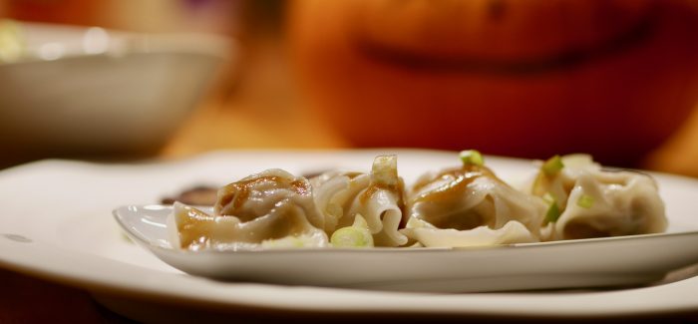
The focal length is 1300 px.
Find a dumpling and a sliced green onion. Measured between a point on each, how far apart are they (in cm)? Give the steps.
Dumpling: pixel (252, 215), depth ≈ 38.1 cm
Sliced green onion: pixel (353, 235), depth ≈ 37.6 cm
Difference across the image ≈ 3.0 cm
Depth difference = 38.1 − 37.6 = 0.5 cm
Straight-line distance = √(difference across the image² + depth difference²) = √(3.0² + 0.5²) = 3.0 cm
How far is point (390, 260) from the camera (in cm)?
35.4
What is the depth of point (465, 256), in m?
0.362
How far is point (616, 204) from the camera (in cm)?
43.1
